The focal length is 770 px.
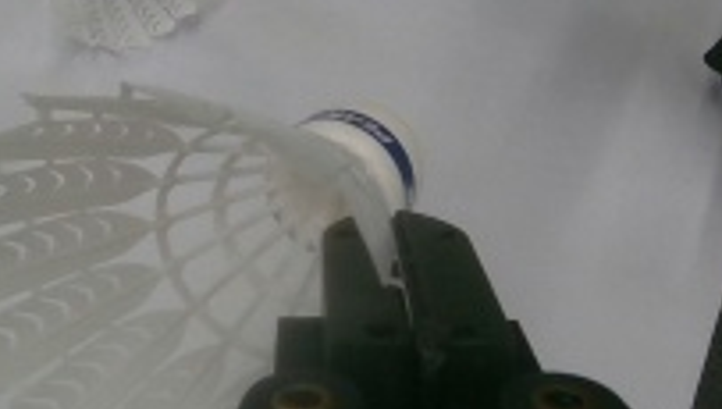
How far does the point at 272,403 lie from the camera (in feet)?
0.238

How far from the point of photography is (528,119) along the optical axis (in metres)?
0.363

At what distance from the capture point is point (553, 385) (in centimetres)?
7.4

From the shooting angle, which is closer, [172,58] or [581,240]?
[172,58]

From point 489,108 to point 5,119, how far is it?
0.206m

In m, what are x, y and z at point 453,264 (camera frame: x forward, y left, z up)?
(0.106, -0.012, -0.008)

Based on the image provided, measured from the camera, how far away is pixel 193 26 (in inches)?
12.78

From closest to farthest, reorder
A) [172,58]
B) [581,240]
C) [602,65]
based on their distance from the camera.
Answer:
[172,58] → [581,240] → [602,65]

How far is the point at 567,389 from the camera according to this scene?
0.074 m

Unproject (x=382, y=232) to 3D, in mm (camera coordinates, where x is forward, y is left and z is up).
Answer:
(131, -3, -5)

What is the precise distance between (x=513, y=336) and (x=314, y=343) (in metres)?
0.024

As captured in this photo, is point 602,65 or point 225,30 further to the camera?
point 602,65

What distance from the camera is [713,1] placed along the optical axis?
1.439ft

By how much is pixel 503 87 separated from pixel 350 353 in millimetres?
298

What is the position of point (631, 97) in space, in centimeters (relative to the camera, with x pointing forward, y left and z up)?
(38.9, -13.2, 5.2)

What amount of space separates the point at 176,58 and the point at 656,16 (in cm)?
25.6

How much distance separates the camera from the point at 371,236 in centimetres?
12.9

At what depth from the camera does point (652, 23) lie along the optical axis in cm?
41.6

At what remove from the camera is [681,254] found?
35.9cm

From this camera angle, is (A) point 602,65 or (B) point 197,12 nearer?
(B) point 197,12

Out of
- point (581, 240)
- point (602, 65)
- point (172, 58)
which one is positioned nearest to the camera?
point (172, 58)

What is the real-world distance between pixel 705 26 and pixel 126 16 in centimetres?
30.4

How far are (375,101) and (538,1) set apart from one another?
0.381ft
